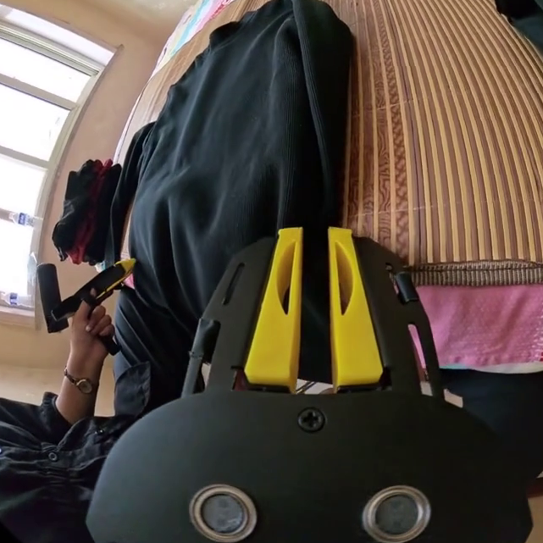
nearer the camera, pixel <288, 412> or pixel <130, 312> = pixel <288, 412>
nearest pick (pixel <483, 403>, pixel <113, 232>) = pixel <483, 403>
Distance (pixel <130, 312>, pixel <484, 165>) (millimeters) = 690
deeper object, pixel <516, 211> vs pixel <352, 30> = pixel <352, 30>
